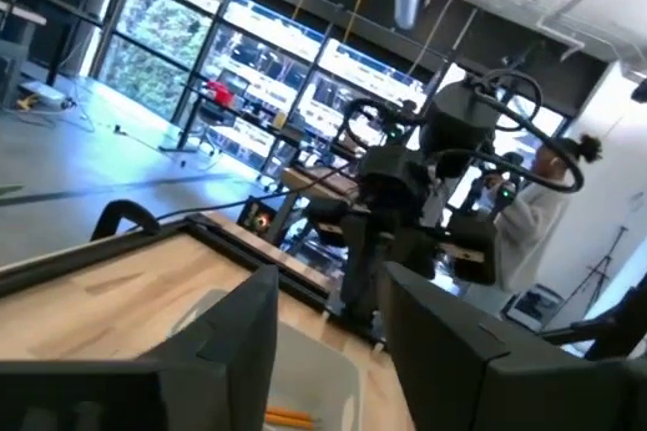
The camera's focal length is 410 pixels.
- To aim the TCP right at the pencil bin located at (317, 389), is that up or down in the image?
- Down
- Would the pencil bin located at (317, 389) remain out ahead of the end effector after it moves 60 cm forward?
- No
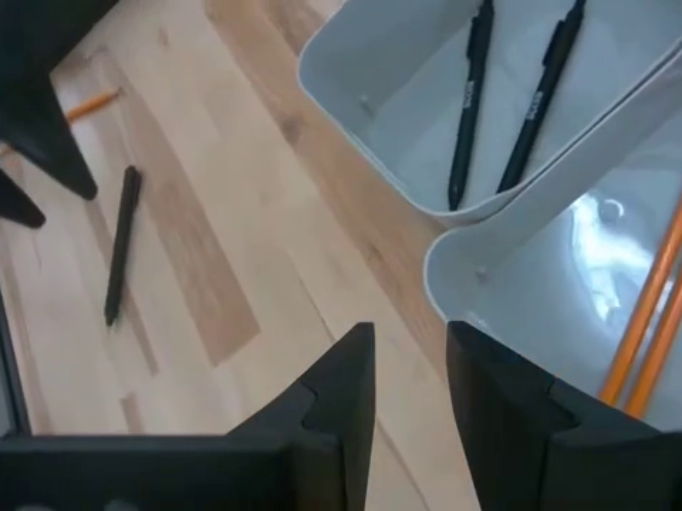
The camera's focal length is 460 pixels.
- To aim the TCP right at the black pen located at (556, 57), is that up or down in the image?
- Up
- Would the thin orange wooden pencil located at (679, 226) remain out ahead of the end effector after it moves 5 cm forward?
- Yes
